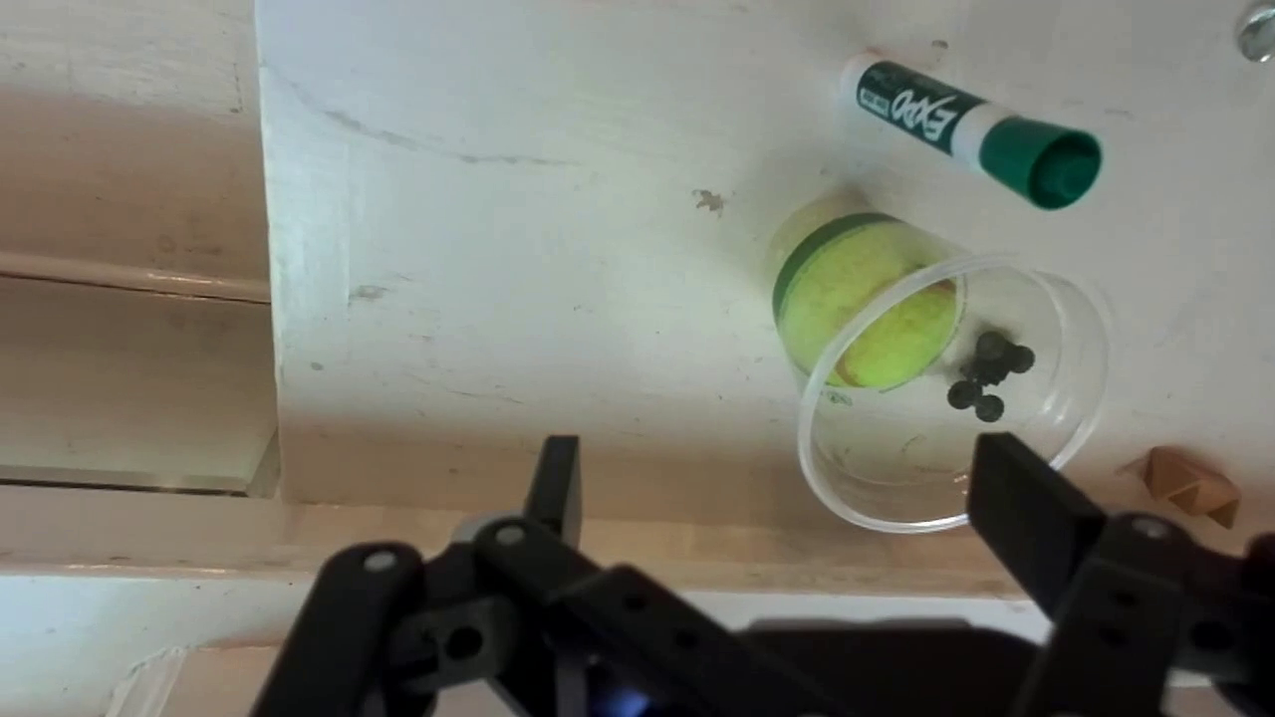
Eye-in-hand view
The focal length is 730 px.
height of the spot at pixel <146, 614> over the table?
7.8cm
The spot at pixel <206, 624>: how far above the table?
7.8cm
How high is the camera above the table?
26.6cm
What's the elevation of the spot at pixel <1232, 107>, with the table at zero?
0.0cm
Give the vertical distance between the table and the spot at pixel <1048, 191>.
11.8cm
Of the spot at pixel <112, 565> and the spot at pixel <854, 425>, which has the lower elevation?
the spot at pixel <854, 425>
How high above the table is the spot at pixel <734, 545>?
2.3cm
